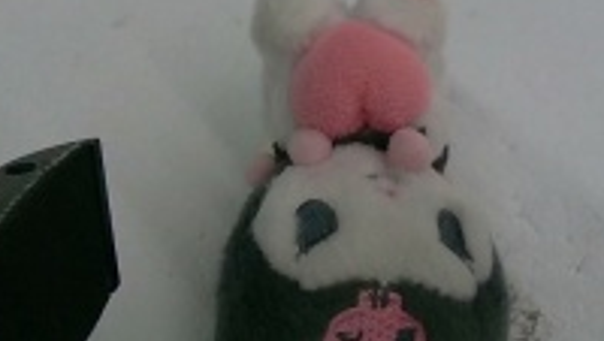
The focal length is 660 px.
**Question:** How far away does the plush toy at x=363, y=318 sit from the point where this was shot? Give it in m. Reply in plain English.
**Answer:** The distance between the lens and the plush toy at x=363, y=318 is 0.117 m.

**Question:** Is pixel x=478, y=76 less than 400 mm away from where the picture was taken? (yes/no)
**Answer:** yes

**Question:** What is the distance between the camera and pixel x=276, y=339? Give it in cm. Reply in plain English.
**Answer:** Relative to the camera, pixel x=276, y=339 sits at a depth of 11.9 cm.

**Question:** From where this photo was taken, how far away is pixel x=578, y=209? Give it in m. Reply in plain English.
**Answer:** The camera sees pixel x=578, y=209 at a depth of 0.179 m.

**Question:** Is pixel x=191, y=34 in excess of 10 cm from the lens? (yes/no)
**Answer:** yes

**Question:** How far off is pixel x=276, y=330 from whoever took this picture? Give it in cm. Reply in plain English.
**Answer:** From the lens, pixel x=276, y=330 is about 11.9 cm away.

